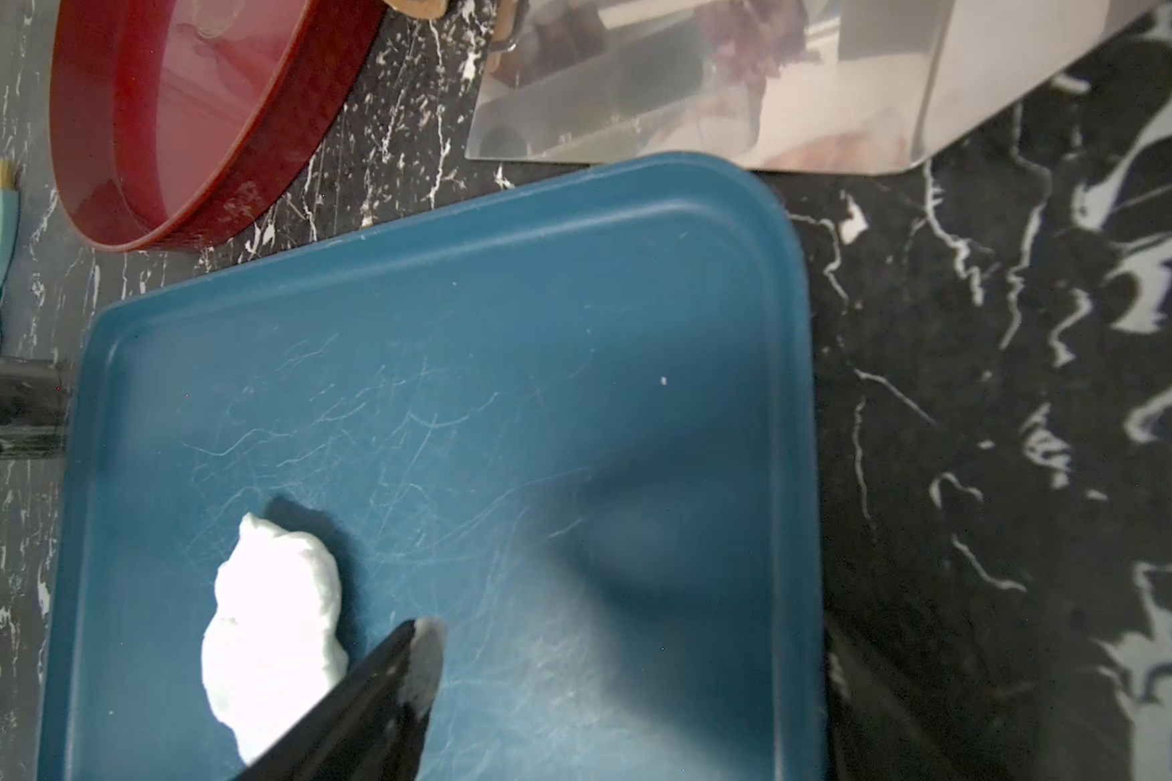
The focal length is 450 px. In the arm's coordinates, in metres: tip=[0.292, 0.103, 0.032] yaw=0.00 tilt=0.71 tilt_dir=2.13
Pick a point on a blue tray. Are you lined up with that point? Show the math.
Blue tray: at (502, 389)
Spot straight below the gripper: (656, 612)
Offset right in the picture ≈ -0.050 m
Offset up in the picture ≈ 0.054 m
Picture right, in the arm's axes = (cos(yaw), sin(yaw)) = (cos(0.00), sin(0.00)) = (1.000, 0.000)
Picture up, in the arm's axes = (-sin(yaw), cos(yaw)) = (0.000, 1.000)
Move = offset right · picture right + offset up · picture up = -0.050 · (1.000, 0.000) + 0.054 · (0.000, 1.000) = (-0.050, 0.054) m
New position = tip + move = (0.292, 0.103) + (-0.050, 0.054) = (0.242, 0.157) m
Distance to move = √((-0.050)² + 0.054²) = 0.074 m
Lined up (within 0.02 m)? 0.074 ≥ 0.02, so no
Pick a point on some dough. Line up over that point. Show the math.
Dough: at (274, 659)
Spot straight below the gripper: (656, 612)
Offset right in the picture ≈ -0.136 m
Offset up in the picture ≈ -0.031 m
Picture right, in the arm's axes = (cos(yaw), sin(yaw)) = (cos(0.00), sin(0.00)) = (1.000, 0.000)
Picture up, in the arm's axes = (-sin(yaw), cos(yaw)) = (0.000, 1.000)
Move = offset right · picture right + offset up · picture up = -0.136 · (1.000, 0.000) + (-0.031) · (0.000, 1.000) = (-0.136, -0.031) m
New position = tip + move = (0.292, 0.103) + (-0.136, -0.031) = (0.156, 0.072) m
Distance to move = √((-0.136)² + (-0.031)²) = 0.139 m
Lined up before the move (within 0.02 m)? 0.139 ≥ 0.02, so no
